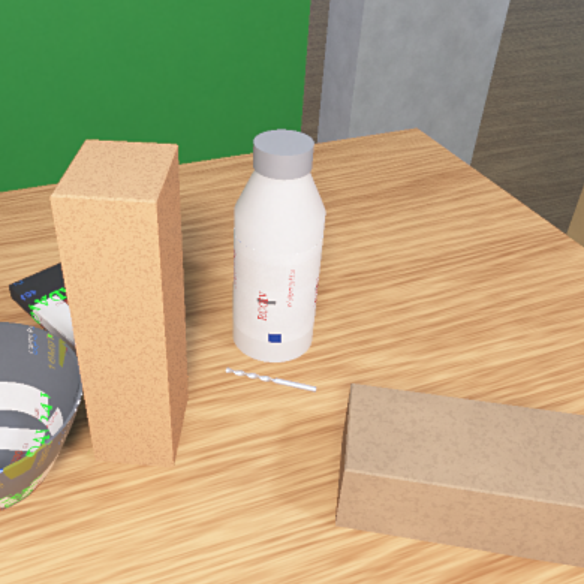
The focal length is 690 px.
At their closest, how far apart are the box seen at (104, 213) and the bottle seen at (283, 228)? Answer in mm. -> Around 48 mm.
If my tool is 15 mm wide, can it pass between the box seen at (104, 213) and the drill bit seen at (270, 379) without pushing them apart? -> Yes.
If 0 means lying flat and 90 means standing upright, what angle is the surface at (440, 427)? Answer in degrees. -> Around 0 degrees.
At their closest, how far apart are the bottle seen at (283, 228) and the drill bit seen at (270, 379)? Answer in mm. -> Around 14 mm.
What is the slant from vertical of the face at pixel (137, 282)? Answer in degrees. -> Around 0 degrees.
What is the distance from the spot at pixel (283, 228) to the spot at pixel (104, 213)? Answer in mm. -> Around 118 mm.
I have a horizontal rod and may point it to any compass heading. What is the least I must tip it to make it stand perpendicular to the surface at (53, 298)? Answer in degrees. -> Around 90 degrees.
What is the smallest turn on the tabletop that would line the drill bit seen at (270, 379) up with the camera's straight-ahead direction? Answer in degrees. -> Around 80 degrees.
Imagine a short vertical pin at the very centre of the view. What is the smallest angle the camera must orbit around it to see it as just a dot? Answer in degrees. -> Around 53 degrees.
